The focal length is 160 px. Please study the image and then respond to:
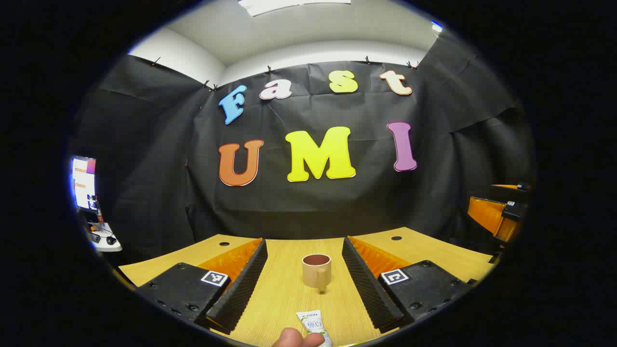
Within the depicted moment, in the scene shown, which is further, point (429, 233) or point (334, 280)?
point (429, 233)

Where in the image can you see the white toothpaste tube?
[315, 325]

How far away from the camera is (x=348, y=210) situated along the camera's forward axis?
678 millimetres

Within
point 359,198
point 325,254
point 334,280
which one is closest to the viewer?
point 334,280

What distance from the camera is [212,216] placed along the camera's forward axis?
2.367 ft

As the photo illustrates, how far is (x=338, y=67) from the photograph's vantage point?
80.0 cm

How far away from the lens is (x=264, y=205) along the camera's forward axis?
70.1 centimetres

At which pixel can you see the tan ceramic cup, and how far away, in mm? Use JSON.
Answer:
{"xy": [316, 272], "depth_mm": 280}

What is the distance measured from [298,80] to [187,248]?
118.8cm

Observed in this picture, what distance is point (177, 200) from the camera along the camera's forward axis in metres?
0.618

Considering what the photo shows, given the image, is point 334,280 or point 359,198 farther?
point 359,198

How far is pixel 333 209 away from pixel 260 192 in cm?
35.7

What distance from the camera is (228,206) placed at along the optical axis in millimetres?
711

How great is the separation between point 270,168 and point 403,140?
2.326 feet

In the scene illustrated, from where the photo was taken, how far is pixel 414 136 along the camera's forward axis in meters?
0.694

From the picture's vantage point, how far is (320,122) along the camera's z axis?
74.9 centimetres

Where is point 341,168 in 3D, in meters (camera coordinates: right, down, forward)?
(0.161, -0.049, 0.703)

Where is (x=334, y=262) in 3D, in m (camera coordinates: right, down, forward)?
(0.091, 0.314, 0.425)

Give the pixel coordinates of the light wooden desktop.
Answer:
(284, 299)

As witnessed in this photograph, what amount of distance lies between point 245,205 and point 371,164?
65.3 centimetres
